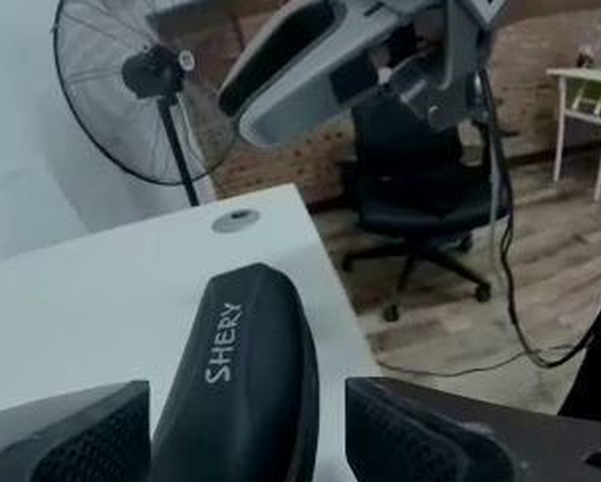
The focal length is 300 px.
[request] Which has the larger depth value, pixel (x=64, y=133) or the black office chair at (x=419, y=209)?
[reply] black office chair at (x=419, y=209)
